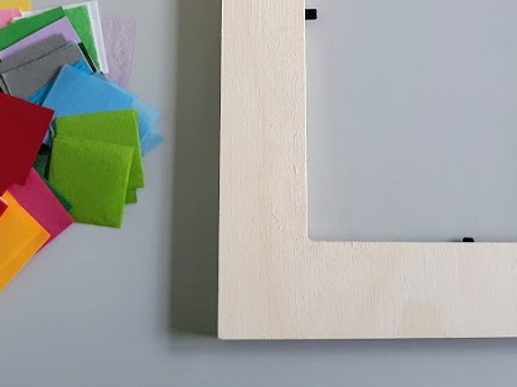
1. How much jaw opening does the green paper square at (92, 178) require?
42 mm.
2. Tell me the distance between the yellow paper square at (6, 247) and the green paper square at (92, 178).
44 mm.
